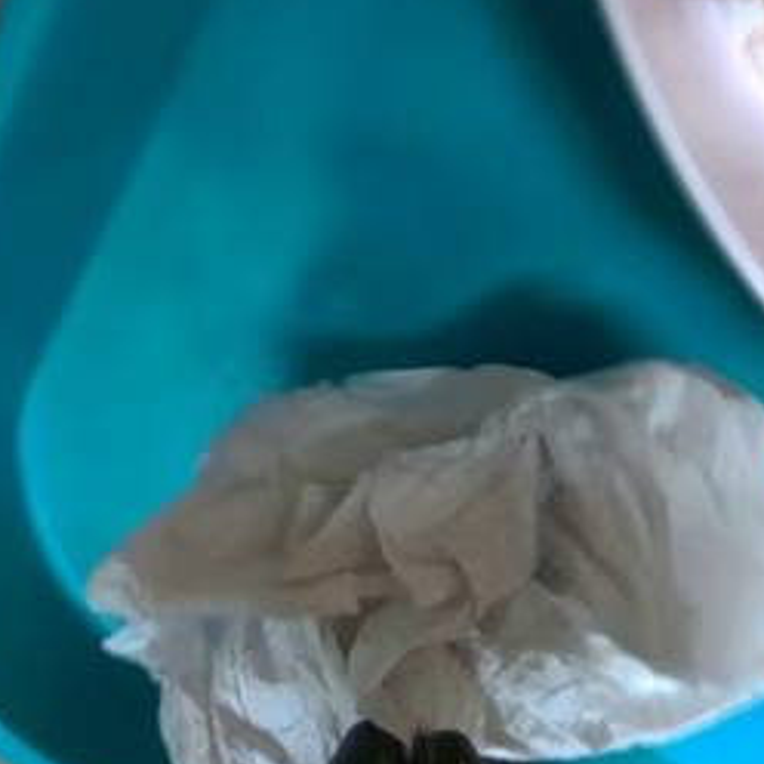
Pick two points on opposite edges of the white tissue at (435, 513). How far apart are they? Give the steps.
Physical size ≈ 4.3 cm
Opposite edges: (389, 373), (516, 759)
Size in pixels = √((516 - 389)² + (759 - 373)²) = 406 px
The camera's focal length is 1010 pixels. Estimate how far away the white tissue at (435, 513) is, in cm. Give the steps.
Distance = focal length × physical size / size in pixels = 1010 × 4.3 / 406 = 10.7 cm
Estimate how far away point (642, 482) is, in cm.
10.1
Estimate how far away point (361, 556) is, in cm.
10.3
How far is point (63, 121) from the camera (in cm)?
10.0
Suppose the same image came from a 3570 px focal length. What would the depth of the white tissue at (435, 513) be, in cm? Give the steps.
Distance = focal length × physical size / size in pixels = 3570 × 4.3 / 406 = 37.8 cm
